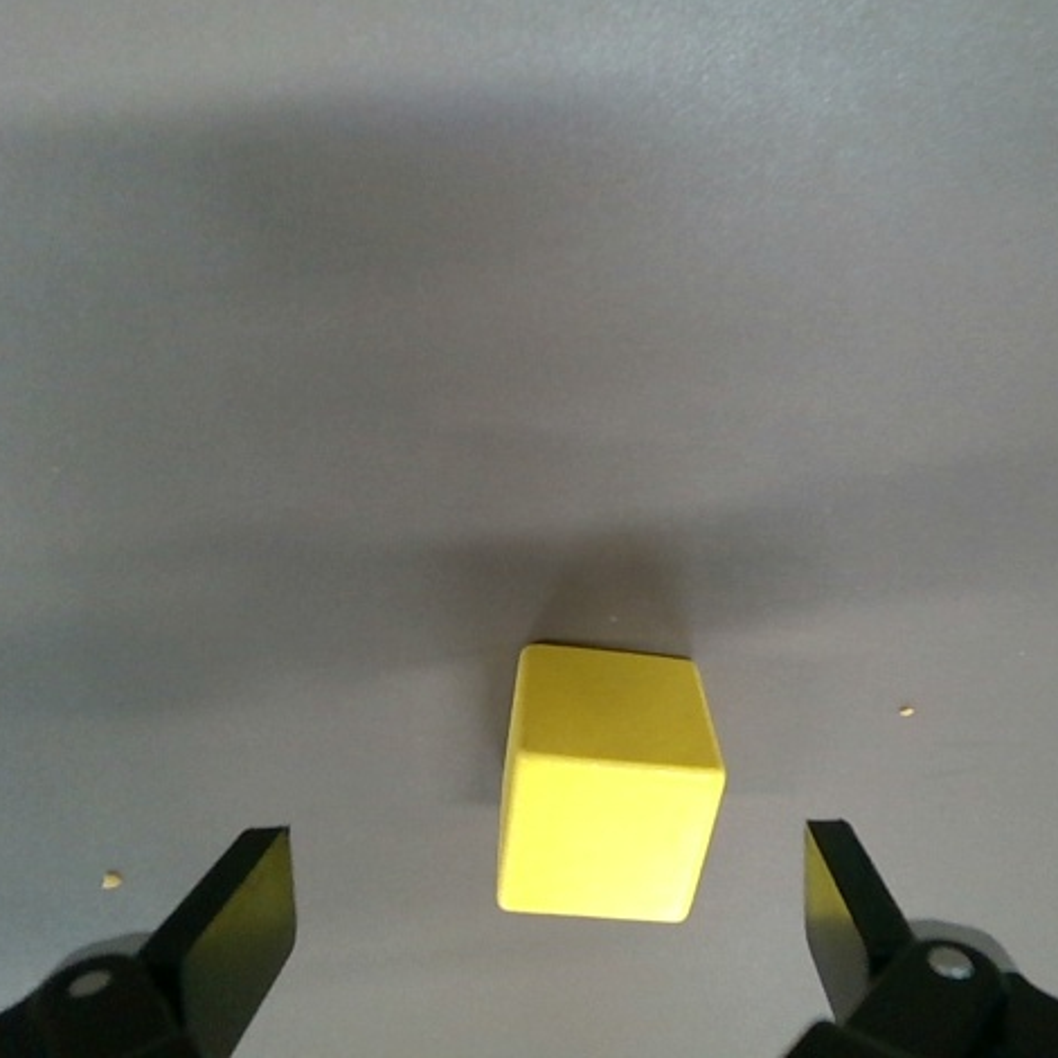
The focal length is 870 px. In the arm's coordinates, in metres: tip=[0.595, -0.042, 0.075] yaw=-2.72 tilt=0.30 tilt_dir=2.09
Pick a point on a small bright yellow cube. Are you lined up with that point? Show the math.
Small bright yellow cube: pixel (613, 755)
Going straight down, the gripper lands at: (554, 621)
Gap right in the image ≈ 0.013 m
Gap up in the image ≈ -0.012 m
Image right, in the arm's axes = (cos(yaw), sin(yaw)) = (cos(-2.72), sin(-2.72)) = (-0.912, -0.409)
Image up, in the arm's axes = (-sin(yaw), cos(yaw)) = (0.409, -0.912)
Move = gap right · image right + gap up · image up = 0.013 · (-0.912, -0.409) + (-0.012) · (0.409, -0.912) = (-0.017, 0.006) m
Target = tip + move = (0.595, -0.042) + (-0.017, 0.006) = (0.578, -0.036) m
Distance to move = √((-0.017)² + 0.006²) = 0.018 m
Lined up (within 0.02 m)? 0.018 < 0.02, so yes
